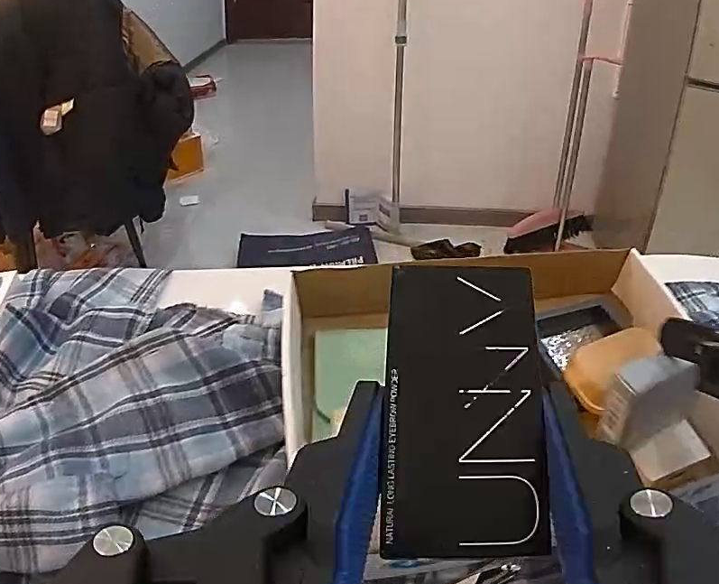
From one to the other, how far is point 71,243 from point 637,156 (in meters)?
1.817

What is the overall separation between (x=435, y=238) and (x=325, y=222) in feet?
1.257

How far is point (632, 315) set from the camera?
0.356 m

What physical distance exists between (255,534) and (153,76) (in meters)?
1.382

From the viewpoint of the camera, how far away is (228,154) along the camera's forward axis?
2346 mm

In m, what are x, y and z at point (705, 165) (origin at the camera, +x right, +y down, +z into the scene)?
(0.826, -0.302, 1.125)

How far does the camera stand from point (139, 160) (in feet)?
4.344

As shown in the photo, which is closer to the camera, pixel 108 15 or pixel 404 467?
pixel 404 467

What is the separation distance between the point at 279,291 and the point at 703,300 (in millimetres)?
327

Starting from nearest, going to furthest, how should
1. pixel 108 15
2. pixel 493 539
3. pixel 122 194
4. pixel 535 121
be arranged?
1. pixel 493 539
2. pixel 108 15
3. pixel 122 194
4. pixel 535 121

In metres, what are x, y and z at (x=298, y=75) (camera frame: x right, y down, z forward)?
(-0.414, -1.318, 3.239)

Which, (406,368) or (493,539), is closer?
(493,539)

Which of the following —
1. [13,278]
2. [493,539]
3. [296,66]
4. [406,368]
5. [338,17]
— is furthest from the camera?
[296,66]

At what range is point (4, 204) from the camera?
4.119ft

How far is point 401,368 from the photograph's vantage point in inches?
4.87

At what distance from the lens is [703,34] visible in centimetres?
94.1

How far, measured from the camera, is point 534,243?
159.9 cm

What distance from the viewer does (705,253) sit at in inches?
50.02

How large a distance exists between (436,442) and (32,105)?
1.421 m

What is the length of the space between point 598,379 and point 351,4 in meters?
1.466

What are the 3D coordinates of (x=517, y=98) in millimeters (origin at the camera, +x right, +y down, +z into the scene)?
(464, -583, 1550)

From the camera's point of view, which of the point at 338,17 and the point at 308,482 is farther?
the point at 338,17

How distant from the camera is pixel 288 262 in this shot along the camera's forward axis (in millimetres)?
1688
